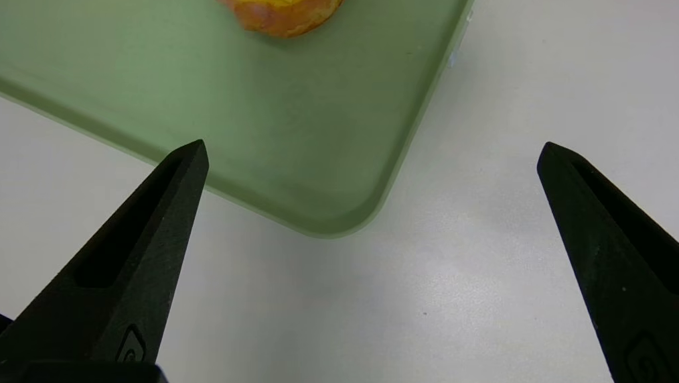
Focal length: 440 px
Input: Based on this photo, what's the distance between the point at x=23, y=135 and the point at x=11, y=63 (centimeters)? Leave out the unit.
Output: 4.4
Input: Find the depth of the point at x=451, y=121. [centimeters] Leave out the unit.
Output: 23.0
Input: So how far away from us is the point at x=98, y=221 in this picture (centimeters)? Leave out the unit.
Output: 26.5
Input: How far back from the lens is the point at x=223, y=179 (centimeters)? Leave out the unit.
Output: 24.9
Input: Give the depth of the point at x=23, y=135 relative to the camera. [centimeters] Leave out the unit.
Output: 26.2
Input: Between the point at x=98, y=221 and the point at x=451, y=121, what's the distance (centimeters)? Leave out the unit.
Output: 21.8
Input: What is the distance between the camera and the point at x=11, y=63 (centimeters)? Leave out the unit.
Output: 25.4
